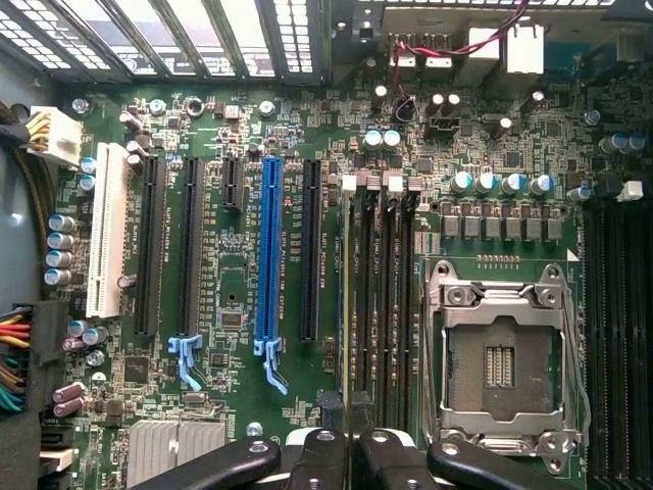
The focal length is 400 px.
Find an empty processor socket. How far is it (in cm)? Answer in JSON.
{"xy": [499, 357], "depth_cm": 19.9}
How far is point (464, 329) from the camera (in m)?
0.199
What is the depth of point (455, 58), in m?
0.198
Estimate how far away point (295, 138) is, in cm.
21.1
